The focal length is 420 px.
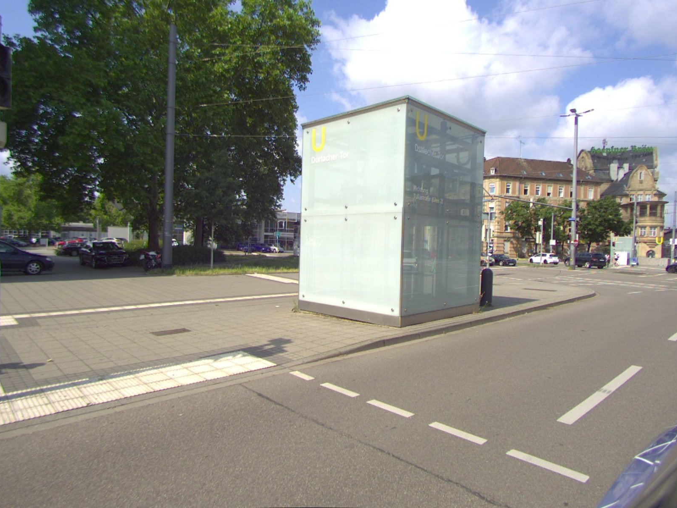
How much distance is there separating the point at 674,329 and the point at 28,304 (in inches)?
561

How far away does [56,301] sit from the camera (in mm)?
9664

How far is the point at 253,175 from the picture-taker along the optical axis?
3587 cm

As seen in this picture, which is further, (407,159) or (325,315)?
(325,315)

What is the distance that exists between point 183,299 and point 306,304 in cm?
387

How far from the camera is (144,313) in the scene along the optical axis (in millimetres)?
8892

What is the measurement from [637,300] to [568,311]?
5.38 meters

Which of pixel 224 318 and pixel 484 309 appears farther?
pixel 484 309

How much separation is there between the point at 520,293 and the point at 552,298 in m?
1.49

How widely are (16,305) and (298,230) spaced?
6.60 meters

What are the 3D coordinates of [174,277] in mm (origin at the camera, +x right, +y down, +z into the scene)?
(-6270, 857, 15704)

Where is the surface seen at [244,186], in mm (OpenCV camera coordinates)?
(-8762, -6077, 38412)

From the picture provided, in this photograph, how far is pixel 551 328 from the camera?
29.0 ft

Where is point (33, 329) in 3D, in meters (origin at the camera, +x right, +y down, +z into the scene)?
(-5.42, 1.29, 7.13)

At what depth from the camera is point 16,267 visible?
1637cm

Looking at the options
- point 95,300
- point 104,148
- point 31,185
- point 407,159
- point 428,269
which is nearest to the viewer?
point 407,159

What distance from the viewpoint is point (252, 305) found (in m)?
10.6

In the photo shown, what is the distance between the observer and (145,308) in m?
9.42

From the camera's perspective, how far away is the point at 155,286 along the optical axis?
42.6 ft

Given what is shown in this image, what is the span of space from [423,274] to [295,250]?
113 inches

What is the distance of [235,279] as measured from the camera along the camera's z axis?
1582cm

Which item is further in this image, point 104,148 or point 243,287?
point 104,148

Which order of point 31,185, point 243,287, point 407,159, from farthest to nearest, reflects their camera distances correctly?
point 31,185
point 243,287
point 407,159
